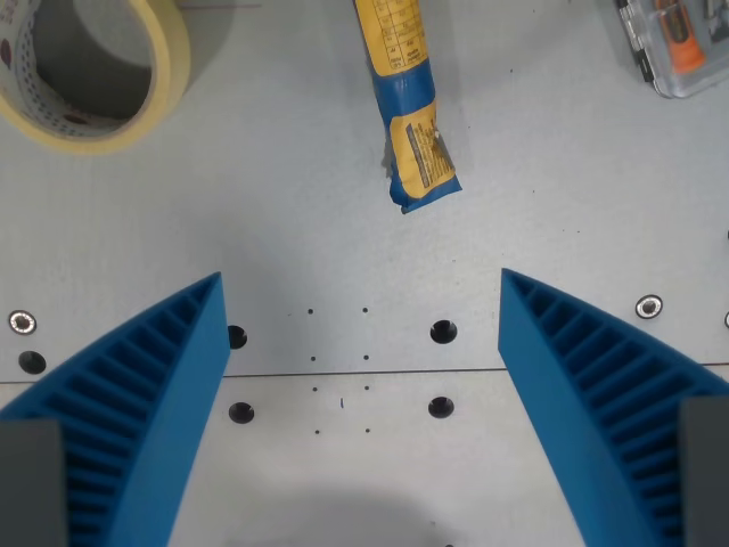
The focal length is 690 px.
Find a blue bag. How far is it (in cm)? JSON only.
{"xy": [412, 114], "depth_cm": 36.7}
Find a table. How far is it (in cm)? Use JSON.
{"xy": [284, 228], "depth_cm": 42.9}
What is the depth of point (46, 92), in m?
0.382
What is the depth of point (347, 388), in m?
0.475
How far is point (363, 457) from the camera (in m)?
0.499
